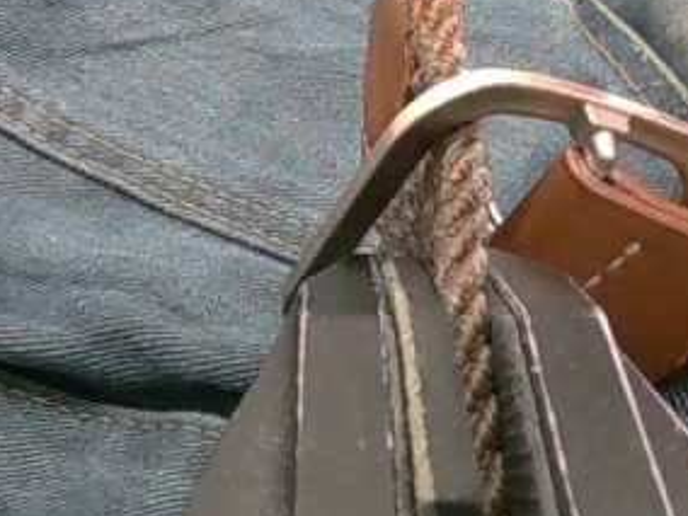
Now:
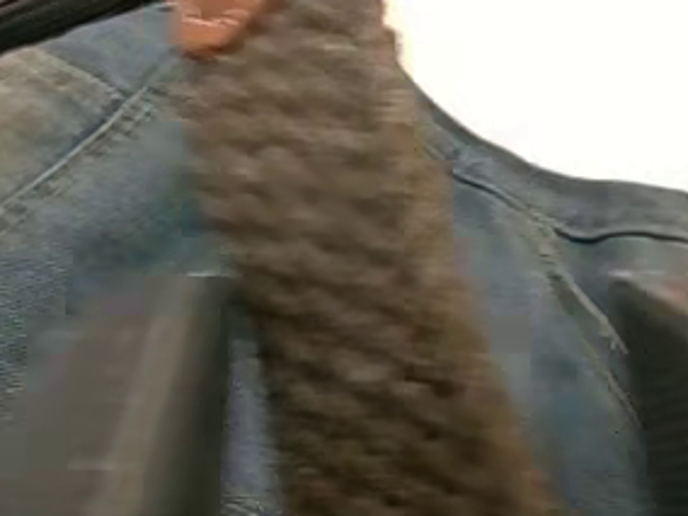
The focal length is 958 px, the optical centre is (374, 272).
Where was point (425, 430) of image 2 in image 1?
moved
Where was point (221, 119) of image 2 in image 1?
moved
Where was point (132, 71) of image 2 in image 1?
out of view
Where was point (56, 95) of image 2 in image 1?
out of view
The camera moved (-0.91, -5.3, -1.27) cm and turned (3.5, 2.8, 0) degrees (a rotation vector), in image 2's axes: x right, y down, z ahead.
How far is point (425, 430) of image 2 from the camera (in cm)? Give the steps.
Match in image 1: it moved, so can't triangulate
Depth ≈ 8.1 cm
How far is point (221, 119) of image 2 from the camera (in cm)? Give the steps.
Match in image 1: it moved, so can't triangulate
Depth ≈ 9.8 cm
